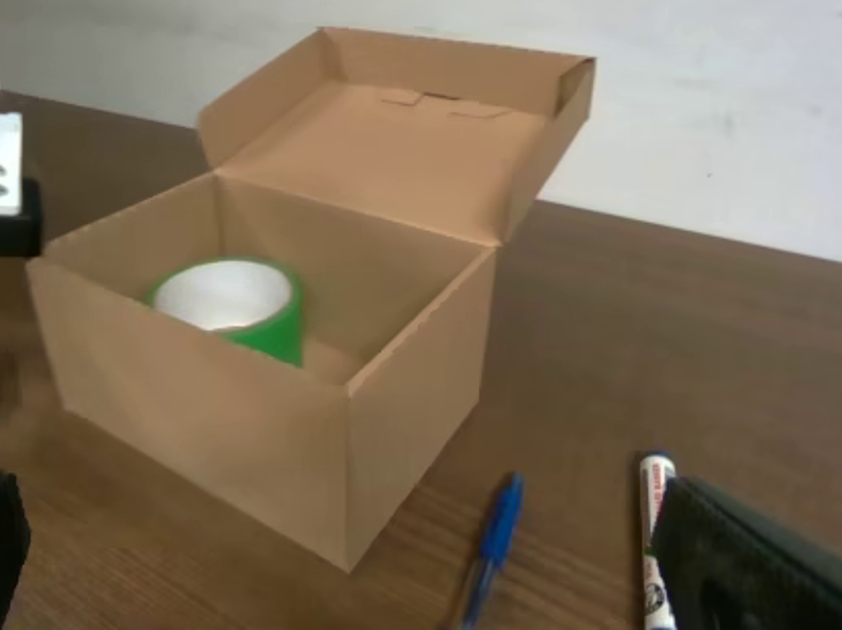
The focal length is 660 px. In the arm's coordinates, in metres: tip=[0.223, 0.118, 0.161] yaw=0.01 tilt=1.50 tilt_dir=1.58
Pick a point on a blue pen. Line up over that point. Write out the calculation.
Blue pen: pixel (496, 541)
Where the gripper would land: below the image
Gap right in the image ≈ 0.066 m
Gap up in the image ≈ 0.128 m
Image right, in the arm's axes = (cos(yaw), sin(yaw)) = (cos(0.01), sin(0.01)) = (1.000, 0.010)
Image up, in the arm's axes = (-sin(yaw), cos(yaw)) = (-0.010, 1.000)
Move = gap right * image right + gap up * image up = 0.066 * (1.000, 0.010) + 0.128 * (-0.010, 1.000) = (0.065, 0.129) m
Goal = tip + move = (0.223, 0.118) + (0.065, 0.129) = (0.288, 0.247) m
Length of the move = sqrt(0.065^2 + 0.129^2) = 0.144 m
Already lined up (within 0.02 m)? 0.144 >= 0.02, so no
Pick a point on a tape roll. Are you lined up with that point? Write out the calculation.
Tape roll: pixel (233, 294)
Where the gripper would land: below the image
Gap right in the image ≈ -0.062 m
Gap up in the image ≈ 0.253 m
Image right, in the arm's axes = (cos(yaw), sin(yaw)) = (cos(0.01), sin(0.01)) = (1.000, 0.010)
Image up, in the arm's axes = (-sin(yaw), cos(yaw)) = (-0.010, 1.000)
Move = gap right * image right + gap up * image up = -0.062 * (1.000, 0.010) + 0.253 * (-0.010, 1.000) = (-0.065, 0.252) m
Goal = tip + move = (0.223, 0.118) + (-0.065, 0.252) = (0.158, 0.370) m
Length of the move = sqrt((-0.065)^2 + 0.252^2) = 0.260 m
Lined up (within 0.02 m)? 0.260 >= 0.02, so no
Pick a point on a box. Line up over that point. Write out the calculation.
Box: pixel (386, 141)
Where the gripper would land: below the image
Gap right in the image ≈ 0.026 m
Gap up in the image ≈ 0.333 m
Image right, in the arm's axes = (cos(yaw), sin(yaw)) = (cos(0.01), sin(0.01)) = (1.000, 0.010)
Image up, in the arm's axes = (-sin(yaw), cos(yaw)) = (-0.010, 1.000)
Move = gap right * image right + gap up * image up = 0.026 * (1.000, 0.010) + 0.333 * (-0.010, 1.000) = (0.023, 0.333) m
Goal = tip + move = (0.223, 0.118) + (0.023, 0.333) = (0.246, 0.451) m
Length of the move = sqrt(0.023^2 + 0.333^2) = 0.334 m
Already lined up (within 0.02 m)? 0.334 >= 0.02, so no
